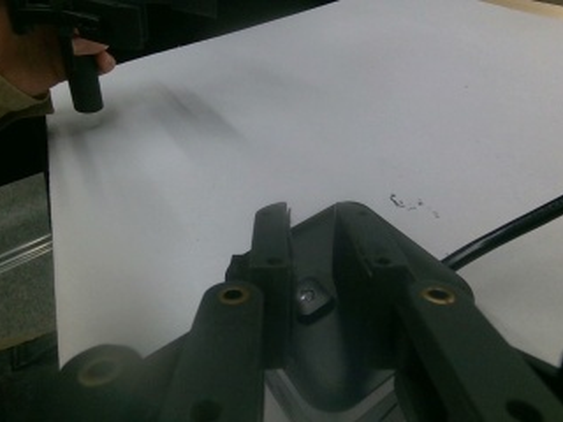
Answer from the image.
Question: How much further away from here is the surface at column 245, row 106 than the dark box located at column 328, row 349? No need to be exact.
Answer: Around 25 centimetres.

Question: Would the surface at column 338, row 74 be more than 20 centimetres from the camera in this shot?
Answer: Yes.

Question: How far is the surface at column 533, row 341 from where the picture was taken? No need to be exact.
Answer: Around 15 centimetres.

Question: How far does the surface at column 382, row 181 lie from the point of view of this shot? No need to be exact.
Answer: Around 24 centimetres.

Question: From the camera, how far is the surface at column 562, row 324? No need to be exact.
Answer: Around 16 centimetres.

Question: From this vantage point, how far off is the surface at column 463, row 217? No need to be exact.
Answer: Around 21 centimetres.

